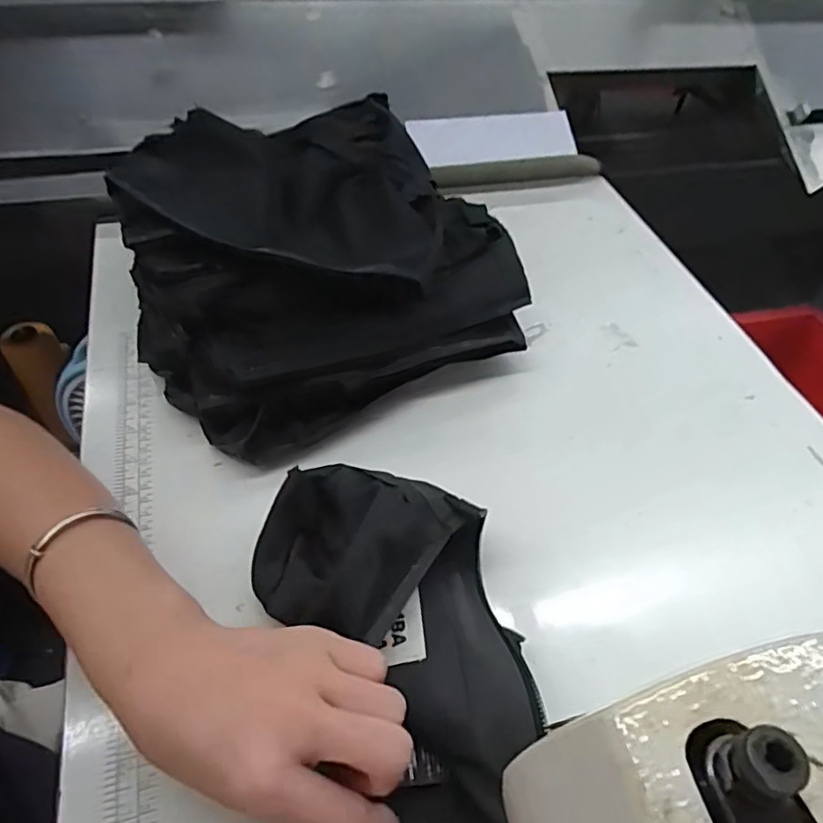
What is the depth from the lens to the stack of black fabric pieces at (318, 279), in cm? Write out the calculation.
Edges: (140, 359), (485, 206)
Actual span parallel to the image plane ≈ 28.5 cm
Span in pixels = sqrt((485 - 140)^2 + (359 - 206)^2) = 377 px
Focal length ≈ 600 px
Depth = focal length * actual span / span in pixels = 600 * 28.5 / 377 = 45.4 cm
